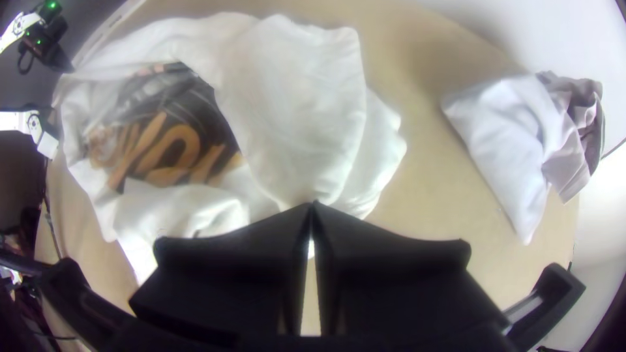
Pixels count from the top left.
<question>Please compute the straight-line distance between point x=502, y=160 and point x=437, y=146. Measure in cm. Digits only.</question>
<answer>7.0</answer>
<question>If I'm looking through this camera, how far away is point x=492, y=255, in cm? Digits only.</question>
<answer>14.7</answer>
<question>Could you estimate how far point x=366, y=17 is from the camera, in cm? Digits only.</question>
<answer>28.8</answer>
<question>What distance is there between point x=478, y=257 and point x=441, y=210, in cm? Digits only.</question>
<answer>6.7</answer>
<question>What distance separates point x=502, y=160 from the camera, in cm? Digits only.</question>
<answer>14.1</answer>
